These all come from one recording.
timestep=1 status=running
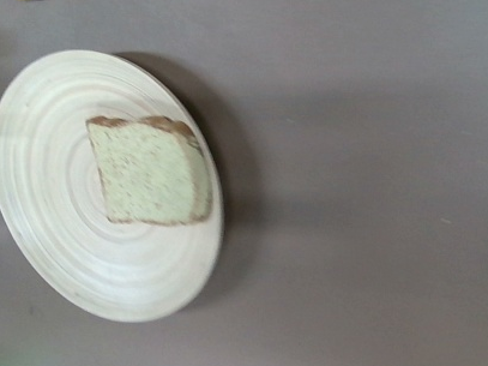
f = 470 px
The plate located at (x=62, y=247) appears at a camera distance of 57.2 centimetres.
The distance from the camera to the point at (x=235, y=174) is 48.2 centimetres.
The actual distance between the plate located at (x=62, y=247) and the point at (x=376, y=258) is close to 37.3 centimetres.
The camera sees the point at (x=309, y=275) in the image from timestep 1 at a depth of 47.5 centimetres.
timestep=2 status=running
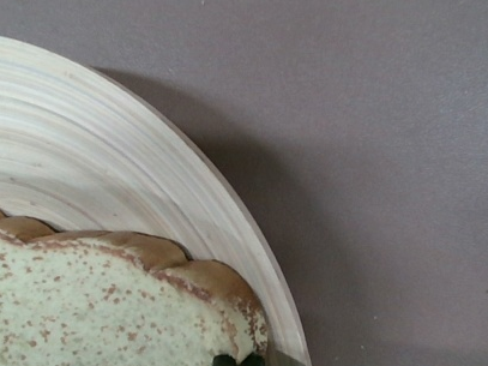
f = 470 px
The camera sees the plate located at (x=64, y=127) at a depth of 16.8 centimetres.
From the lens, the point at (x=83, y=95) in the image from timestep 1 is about 49.2 centimetres away.
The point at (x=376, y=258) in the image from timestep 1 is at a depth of 44.1 centimetres.
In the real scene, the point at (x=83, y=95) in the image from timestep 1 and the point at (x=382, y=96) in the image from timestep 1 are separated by 29.9 centimetres, point to point.
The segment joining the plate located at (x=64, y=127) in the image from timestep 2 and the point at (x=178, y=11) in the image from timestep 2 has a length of 7.0 centimetres.
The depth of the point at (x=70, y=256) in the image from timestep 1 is 57.1 centimetres.
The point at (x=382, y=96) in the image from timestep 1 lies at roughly 40.3 centimetres from the camera.
